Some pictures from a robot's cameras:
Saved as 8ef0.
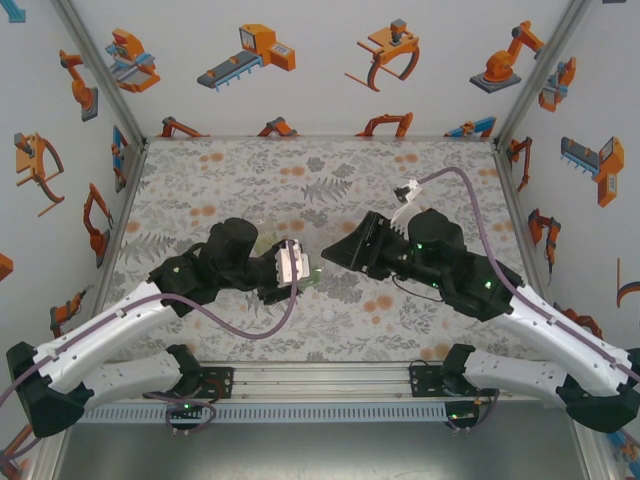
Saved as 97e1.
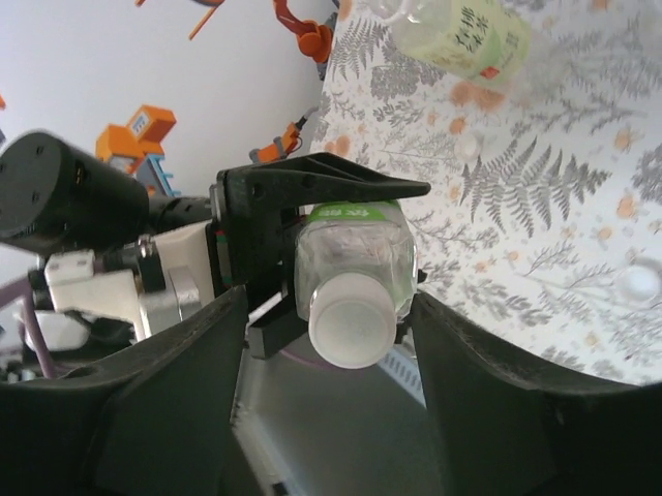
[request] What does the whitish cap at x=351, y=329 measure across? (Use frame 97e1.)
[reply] Around 1.2 inches
